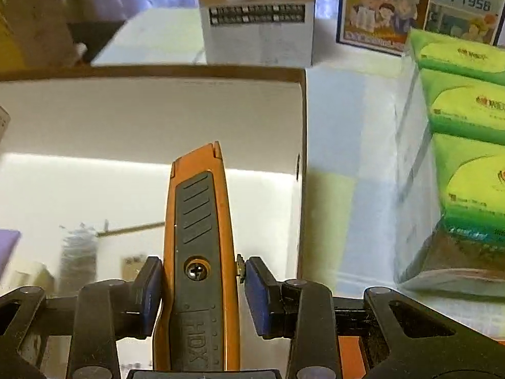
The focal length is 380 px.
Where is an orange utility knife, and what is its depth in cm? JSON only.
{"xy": [197, 326], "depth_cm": 11.7}
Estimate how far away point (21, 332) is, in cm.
6.6
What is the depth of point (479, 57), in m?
0.293
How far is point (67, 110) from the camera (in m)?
0.340
